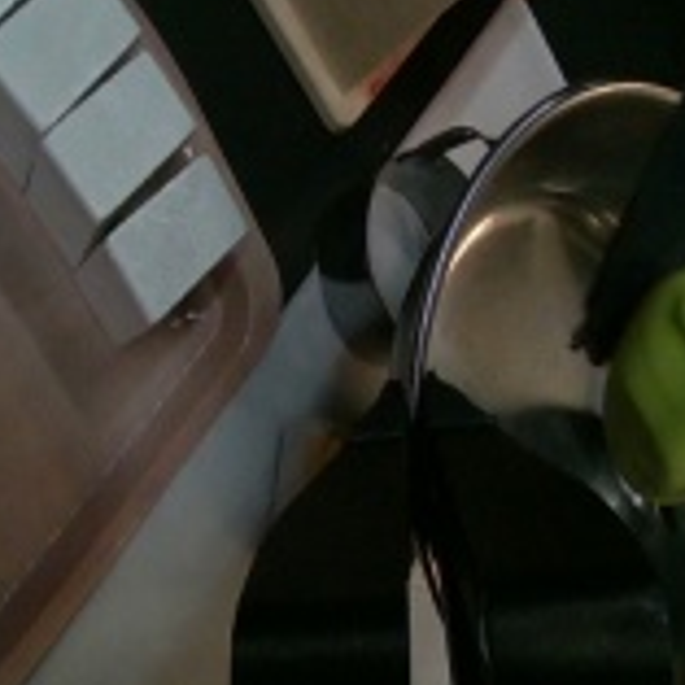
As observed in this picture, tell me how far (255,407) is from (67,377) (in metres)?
0.058

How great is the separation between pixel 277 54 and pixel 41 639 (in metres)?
0.164

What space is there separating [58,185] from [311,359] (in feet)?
0.311

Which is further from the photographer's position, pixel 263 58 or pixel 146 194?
pixel 263 58

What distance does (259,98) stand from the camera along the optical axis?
0.251 m

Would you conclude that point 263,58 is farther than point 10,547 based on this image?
Yes

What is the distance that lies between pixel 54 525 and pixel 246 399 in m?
0.063

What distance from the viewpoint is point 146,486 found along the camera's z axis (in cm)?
20.4

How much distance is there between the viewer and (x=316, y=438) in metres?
0.241

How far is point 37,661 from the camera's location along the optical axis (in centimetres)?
18.5

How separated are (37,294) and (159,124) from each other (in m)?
0.052

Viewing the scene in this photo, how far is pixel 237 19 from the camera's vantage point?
0.249m

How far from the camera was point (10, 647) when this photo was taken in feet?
0.601

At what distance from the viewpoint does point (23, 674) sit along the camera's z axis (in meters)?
0.184

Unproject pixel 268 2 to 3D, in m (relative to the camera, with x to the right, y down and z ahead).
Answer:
(-0.027, -0.093, 0.249)

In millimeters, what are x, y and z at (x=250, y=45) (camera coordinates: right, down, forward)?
(-33, -82, 251)

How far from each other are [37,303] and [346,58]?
0.122 m

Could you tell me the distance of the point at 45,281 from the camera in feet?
0.662

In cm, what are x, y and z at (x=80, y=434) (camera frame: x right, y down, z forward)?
(-7.5, 2.0, 20.4)

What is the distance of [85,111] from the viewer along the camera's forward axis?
17.9cm
